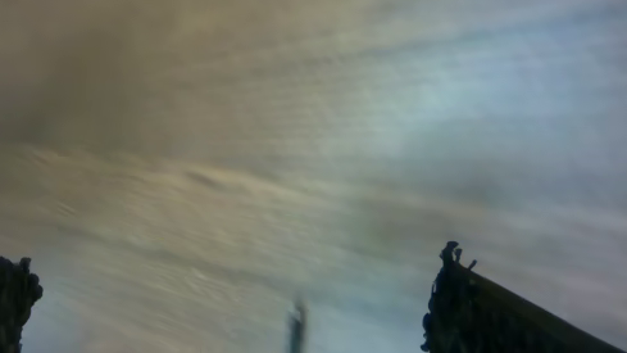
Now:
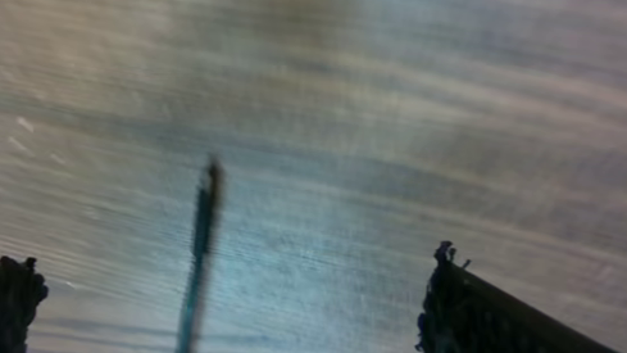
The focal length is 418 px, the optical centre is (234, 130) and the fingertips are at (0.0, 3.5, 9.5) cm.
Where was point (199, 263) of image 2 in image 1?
out of view
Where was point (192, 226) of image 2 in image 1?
[287, 343]
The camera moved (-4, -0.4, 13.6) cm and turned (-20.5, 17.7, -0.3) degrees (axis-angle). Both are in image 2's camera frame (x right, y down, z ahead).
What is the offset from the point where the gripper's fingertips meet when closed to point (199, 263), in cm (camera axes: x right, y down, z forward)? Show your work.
Same point in image 1: out of view, so can't triangulate
Depth: about 18.6 cm
Right of the camera = (x - centre x) * depth / focal length = (199 - 234) * 18.6 / 418 = -1.6 cm
Down from the camera = (y - centre y) * depth / focal length = (263 - 130) * 18.6 / 418 = 5.9 cm
Offset = (right, down, depth) - fingertips = (-1.6, 5.9, 18.6) - (0.0, 3.5, 9.5) = (-1.6, 2.4, 9.1) cm
Between the fingers? no
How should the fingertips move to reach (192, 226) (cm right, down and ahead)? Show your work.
Same point in image 1: (287, 343)
Lens distortion: small
With the camera's turn undone = (287, 343) rotated by (20.5, -17.7, 0.3) degrees = (156, 178)
Disparity in y = 178 - 226 = -48 px
Pixels from centre = 178 - 130 = 48 px
Depth = (focal length * move down - pixels from centre * move ahead) / disparity = (418 * (-0.4) - 48 * 13.6) / (-48) = (-167.2 - 652.8) / (-48) = -820 / (-48) = 17.1 cm
Right of the camera = (x - centre x) * depth / focal length = (192 - 234) * 17.1 / 418 = -1.7 cm
Down from the camera = (y - centre y) * depth / focal length = (226 - 130) * 17.1 / 418 = 3.9 cm
Offset = (right, down, depth) - fingertips = (-1.7, 3.9, 17.1) - (0.0, 3.5, 9.5) = (-1.7, 0.4, 7.6) cm
Between the fingers? no
